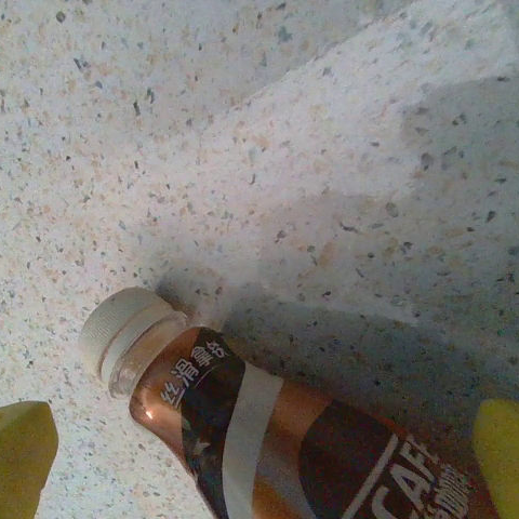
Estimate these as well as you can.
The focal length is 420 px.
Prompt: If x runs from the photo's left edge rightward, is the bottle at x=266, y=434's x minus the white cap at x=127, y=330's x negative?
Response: No.

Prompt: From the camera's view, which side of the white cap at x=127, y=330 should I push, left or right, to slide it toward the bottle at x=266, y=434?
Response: Left.

